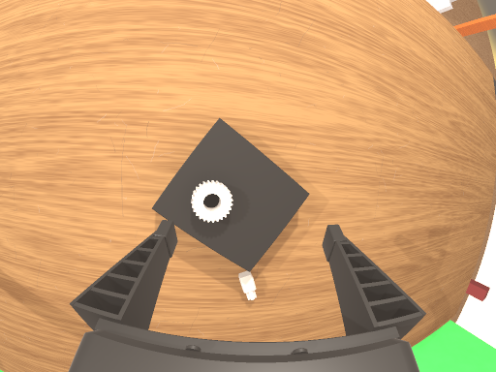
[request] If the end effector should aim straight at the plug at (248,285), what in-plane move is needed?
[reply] 0.2 cm left and 14.8 cm down to line up with the plug at (248,285).
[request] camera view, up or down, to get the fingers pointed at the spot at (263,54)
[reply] I'd say up.
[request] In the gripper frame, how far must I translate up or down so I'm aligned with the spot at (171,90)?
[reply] Roughly 7.0 cm up.
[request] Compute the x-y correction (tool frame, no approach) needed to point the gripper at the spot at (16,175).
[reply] The offset is 29.5 cm left and 0.9 cm up.
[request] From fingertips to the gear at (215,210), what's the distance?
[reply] roughly 8.9 cm
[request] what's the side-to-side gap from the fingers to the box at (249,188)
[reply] About 0.2 cm left.
